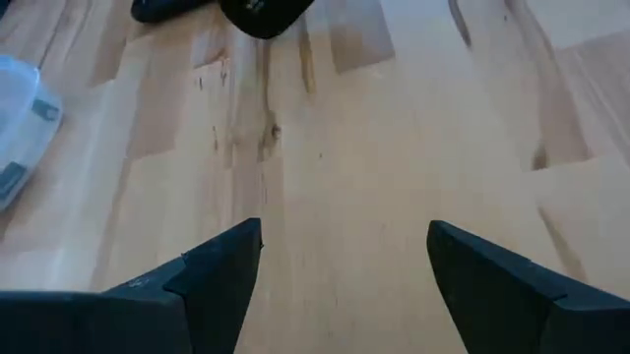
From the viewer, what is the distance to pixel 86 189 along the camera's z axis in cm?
25.6

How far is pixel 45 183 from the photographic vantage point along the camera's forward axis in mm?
275

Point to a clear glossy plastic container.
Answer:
[20,124]

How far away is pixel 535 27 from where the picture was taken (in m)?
0.197

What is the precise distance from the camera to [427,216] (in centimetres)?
16.5

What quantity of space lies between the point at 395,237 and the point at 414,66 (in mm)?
118

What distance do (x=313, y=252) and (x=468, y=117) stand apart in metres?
0.118

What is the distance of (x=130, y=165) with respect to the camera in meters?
0.252

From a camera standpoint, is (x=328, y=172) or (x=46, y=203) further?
(x=46, y=203)

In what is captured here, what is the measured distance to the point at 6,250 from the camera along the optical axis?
0.251 meters

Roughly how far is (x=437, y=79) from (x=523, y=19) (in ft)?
0.224

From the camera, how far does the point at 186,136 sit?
24.9 cm

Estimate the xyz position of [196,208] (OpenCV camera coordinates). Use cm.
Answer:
(-8.1, 1.9, 21.3)

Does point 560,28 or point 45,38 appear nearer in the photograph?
point 560,28

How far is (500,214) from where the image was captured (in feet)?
0.509

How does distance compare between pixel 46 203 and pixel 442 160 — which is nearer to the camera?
pixel 442 160

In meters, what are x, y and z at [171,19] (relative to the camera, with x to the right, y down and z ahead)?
(-0.156, -0.172, 0.337)

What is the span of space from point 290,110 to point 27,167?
25.6 cm
